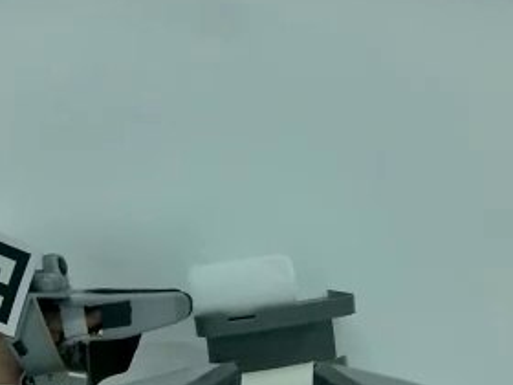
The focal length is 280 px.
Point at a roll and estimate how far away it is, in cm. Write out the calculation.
Location: (242, 279)
Edges: (240, 258), (248, 313)
Size in pixels = sqrt((248 - 240)^2 + (313 - 258)^2) = 56 px
Real size: about 5.6 cm
Distance = focal length * real size / size in pixels = 280 * 5.6 / 56 = 28.0 cm
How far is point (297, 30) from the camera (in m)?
0.441
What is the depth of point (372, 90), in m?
0.445
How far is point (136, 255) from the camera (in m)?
0.341
